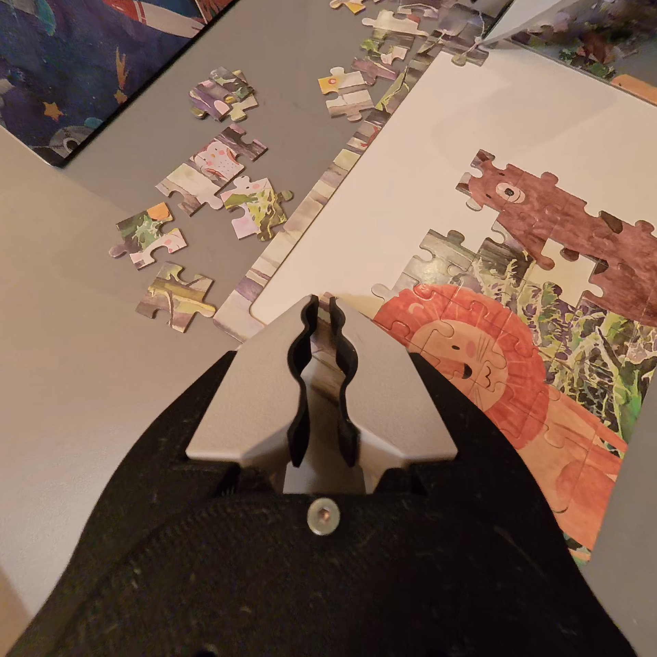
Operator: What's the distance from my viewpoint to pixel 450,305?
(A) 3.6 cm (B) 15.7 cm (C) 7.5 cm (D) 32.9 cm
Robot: B
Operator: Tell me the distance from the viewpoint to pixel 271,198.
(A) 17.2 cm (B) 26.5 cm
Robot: A
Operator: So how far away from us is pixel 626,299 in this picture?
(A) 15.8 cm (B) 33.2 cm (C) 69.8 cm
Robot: A
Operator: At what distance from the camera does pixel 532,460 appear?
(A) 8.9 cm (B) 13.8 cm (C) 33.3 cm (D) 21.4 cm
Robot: B
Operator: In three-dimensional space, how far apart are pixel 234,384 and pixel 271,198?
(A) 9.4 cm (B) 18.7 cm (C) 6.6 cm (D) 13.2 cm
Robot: D
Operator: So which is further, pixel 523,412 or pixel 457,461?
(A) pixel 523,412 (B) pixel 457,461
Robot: A
